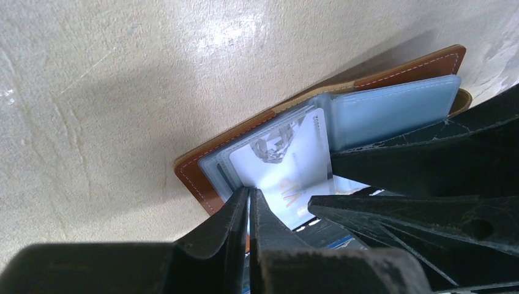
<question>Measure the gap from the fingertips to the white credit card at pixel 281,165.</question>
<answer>approximately 0.9 inches</answer>
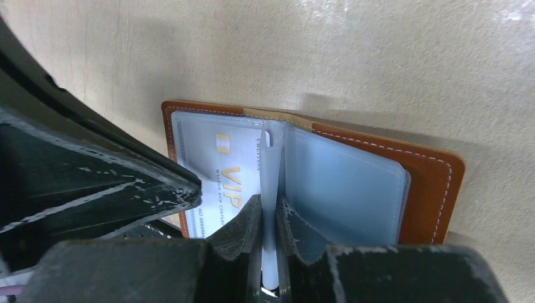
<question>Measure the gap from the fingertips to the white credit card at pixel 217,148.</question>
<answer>approximately 1.6 inches</answer>
